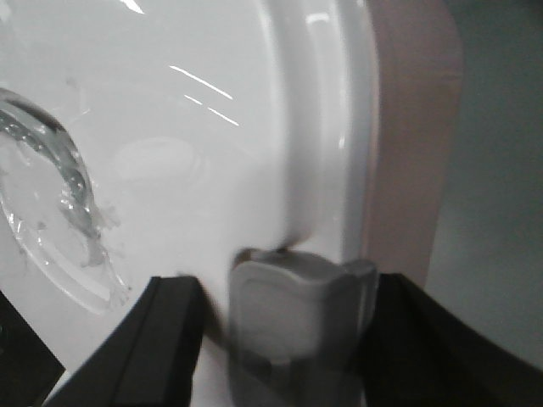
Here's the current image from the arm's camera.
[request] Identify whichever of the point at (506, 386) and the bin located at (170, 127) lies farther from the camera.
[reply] the bin located at (170, 127)
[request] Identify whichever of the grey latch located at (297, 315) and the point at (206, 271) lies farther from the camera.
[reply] the point at (206, 271)
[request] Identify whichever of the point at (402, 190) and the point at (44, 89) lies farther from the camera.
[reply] the point at (44, 89)
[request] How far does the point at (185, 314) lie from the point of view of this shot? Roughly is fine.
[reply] ~9 centimetres
